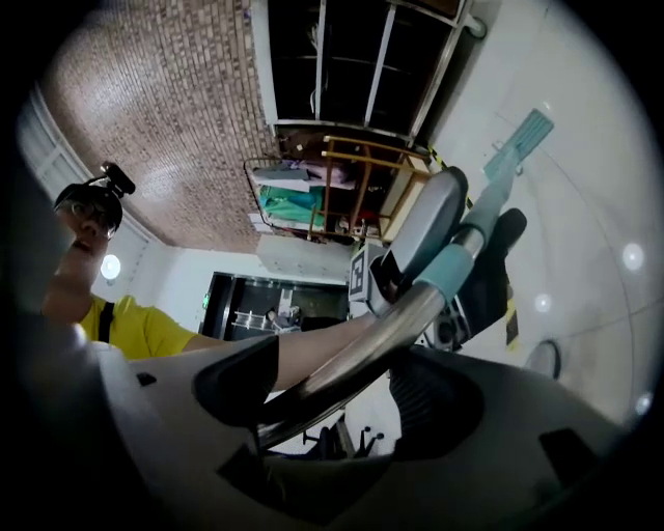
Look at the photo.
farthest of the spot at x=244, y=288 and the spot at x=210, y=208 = the spot at x=244, y=288
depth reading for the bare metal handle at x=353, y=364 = 0.06 m
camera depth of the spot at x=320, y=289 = 3.51 m
